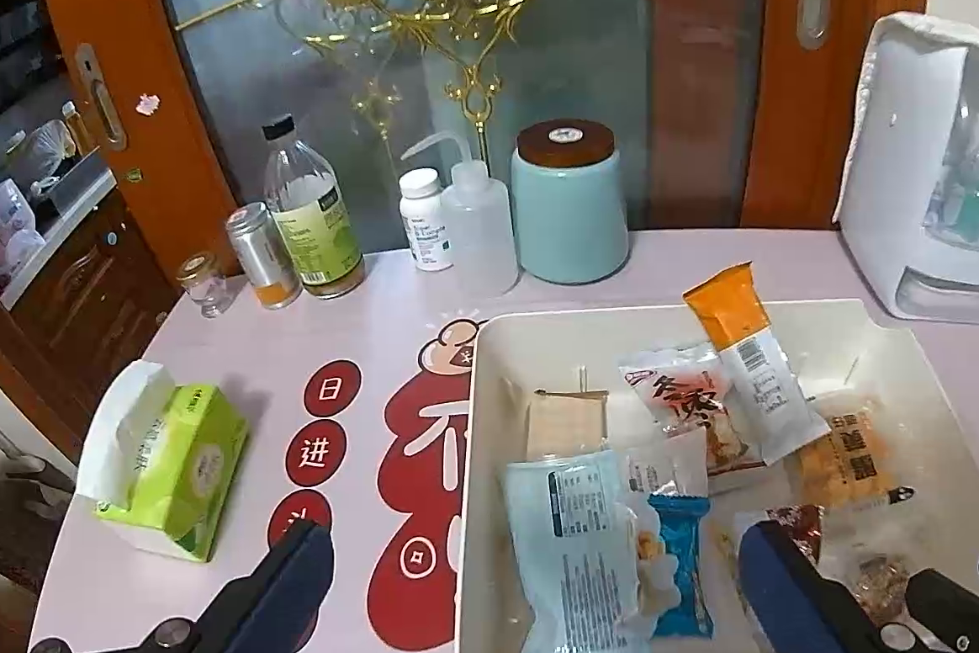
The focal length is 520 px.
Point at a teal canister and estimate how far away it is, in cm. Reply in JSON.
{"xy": [572, 200], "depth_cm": 42.2}
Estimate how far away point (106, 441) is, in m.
0.280
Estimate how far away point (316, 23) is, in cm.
39.3
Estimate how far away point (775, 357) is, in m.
0.307
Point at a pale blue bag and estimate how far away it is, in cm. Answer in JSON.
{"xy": [576, 570], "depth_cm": 25.9}
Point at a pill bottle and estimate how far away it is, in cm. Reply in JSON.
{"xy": [425, 217], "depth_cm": 47.3}
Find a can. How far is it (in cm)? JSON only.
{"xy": [261, 255], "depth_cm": 47.0}
